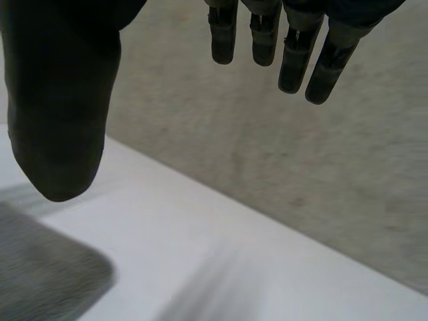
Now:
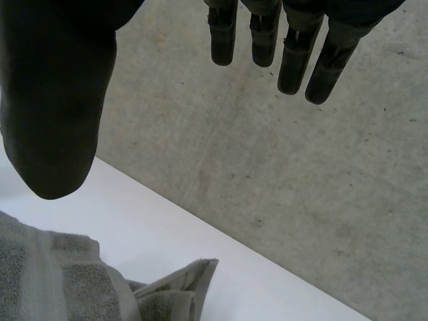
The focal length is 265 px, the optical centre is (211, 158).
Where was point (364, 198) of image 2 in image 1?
[416, 169]
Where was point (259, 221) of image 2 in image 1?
[299, 200]
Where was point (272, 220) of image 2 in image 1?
[313, 198]
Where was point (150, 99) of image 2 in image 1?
[177, 83]
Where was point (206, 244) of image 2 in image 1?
[247, 226]
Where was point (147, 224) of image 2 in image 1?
[186, 209]
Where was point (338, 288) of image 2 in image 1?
[390, 265]
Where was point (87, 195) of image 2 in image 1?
[124, 184]
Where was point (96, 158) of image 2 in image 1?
[127, 148]
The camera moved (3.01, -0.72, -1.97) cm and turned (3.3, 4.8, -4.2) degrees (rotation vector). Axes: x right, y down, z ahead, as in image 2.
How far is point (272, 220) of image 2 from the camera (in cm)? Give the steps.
In image 1: (313, 198)
Lens distortion: small
Without the rotation = (313, 198) rotated by (-3.3, -4.8, 4.2) degrees = (286, 219)
Parallax in x = 286 - 272 = 14 px
Pixels from centre = 286 - 211 = 75 px
Depth = (focal length * move right - pixels from centre * move ahead) / parallax = (265 * 3.01 - 75 * (-1.97)) / 14 = (797.65 - (-147.75)) / 14 = 945.4 / 14 = 67.5 cm
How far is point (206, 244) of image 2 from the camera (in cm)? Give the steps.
In image 1: (247, 226)
Lens distortion: small
Without the rotation = (247, 226) rotated by (-3.3, -4.8, 4.2) degrees = (219, 244)
Parallax in x = 219 - 206 = 13 px
Pixels from centre = 219 - 211 = 8 px
Depth = (focal length * move right - pixels from centre * move ahead) / parallax = (265 * 3.01 - 8 * (-1.97)) / 13 = (797.65 - (-15.76)) / 13 = 813.41 / 13 = 62.6 cm
